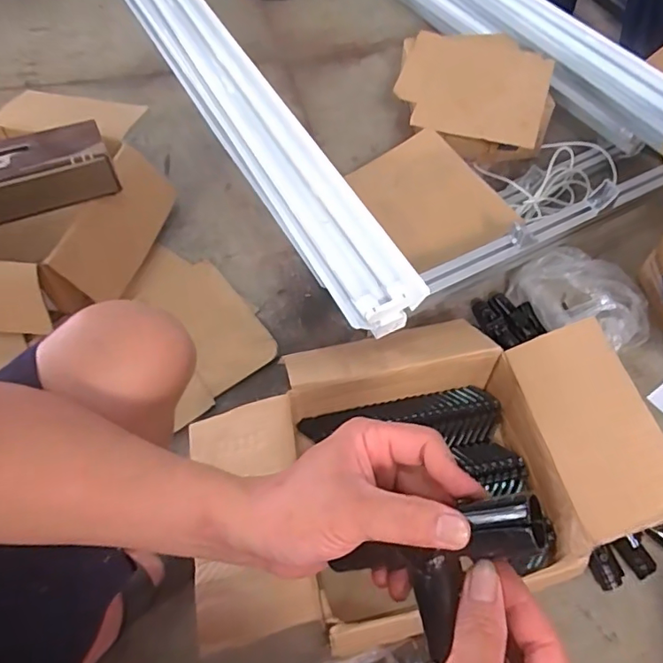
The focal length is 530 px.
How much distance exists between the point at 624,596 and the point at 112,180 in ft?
3.264

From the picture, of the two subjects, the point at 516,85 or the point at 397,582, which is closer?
the point at 397,582

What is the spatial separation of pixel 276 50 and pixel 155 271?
819 mm

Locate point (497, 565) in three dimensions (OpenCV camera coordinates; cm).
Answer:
(9.3, 12.8, 30.5)

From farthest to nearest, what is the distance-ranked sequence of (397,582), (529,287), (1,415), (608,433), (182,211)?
(182,211), (529,287), (608,433), (1,415), (397,582)

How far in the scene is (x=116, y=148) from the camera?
1057mm

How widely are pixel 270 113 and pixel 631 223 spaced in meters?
0.791

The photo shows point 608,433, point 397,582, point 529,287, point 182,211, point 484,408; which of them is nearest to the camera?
point 397,582

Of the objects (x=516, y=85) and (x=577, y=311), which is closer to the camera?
(x=577, y=311)

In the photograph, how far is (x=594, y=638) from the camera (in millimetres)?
687

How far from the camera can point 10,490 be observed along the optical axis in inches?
13.70

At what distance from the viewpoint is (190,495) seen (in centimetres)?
34.4

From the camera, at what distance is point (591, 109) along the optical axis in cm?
112.4

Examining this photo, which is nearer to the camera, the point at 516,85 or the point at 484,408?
the point at 484,408

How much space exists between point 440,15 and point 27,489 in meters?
1.670

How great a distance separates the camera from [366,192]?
101.2 cm

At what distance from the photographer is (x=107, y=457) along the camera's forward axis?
1.183 feet

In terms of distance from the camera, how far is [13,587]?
444 mm

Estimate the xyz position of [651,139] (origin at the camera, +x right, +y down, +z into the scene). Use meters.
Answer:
(0.707, -0.426, 1.088)

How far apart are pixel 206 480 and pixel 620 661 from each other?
24.65 inches

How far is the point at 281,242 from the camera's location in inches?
41.38

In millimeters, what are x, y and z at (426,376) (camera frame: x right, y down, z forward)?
(140, 62, 781)

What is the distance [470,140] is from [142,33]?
103.8cm
